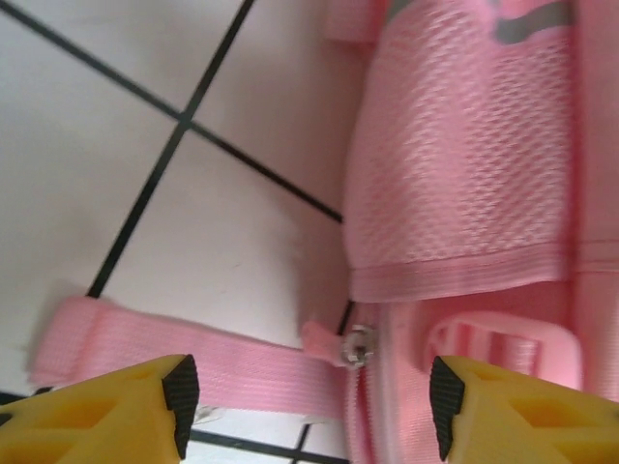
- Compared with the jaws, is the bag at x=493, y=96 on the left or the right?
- right
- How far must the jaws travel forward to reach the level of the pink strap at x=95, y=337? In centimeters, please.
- 2.3 centimeters
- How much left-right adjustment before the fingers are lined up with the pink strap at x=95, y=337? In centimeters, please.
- 6.8 centimeters left
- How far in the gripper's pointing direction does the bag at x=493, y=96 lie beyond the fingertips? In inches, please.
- 2.8 inches
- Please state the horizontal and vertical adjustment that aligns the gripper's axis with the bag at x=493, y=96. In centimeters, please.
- 6.2 centimeters right and 5.7 centimeters up
